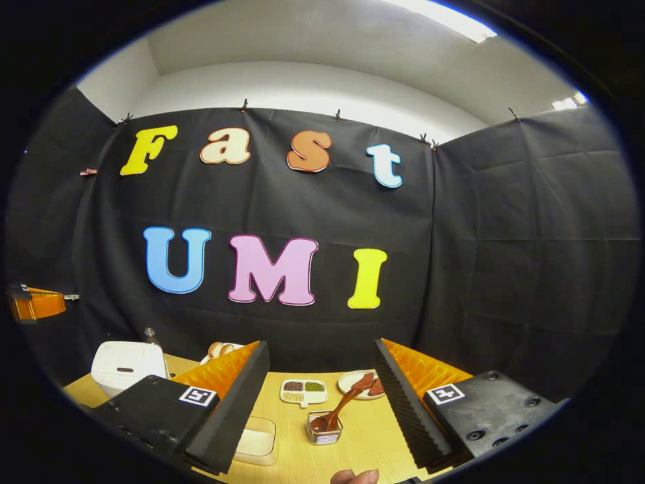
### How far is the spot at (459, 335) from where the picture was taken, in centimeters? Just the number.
72.2

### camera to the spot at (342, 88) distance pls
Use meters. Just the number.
1.142

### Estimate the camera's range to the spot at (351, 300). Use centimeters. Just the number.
88.1

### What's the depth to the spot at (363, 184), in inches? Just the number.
38.3

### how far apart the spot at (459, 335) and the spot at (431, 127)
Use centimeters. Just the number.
153.7

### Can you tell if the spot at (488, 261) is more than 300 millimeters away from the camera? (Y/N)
Y

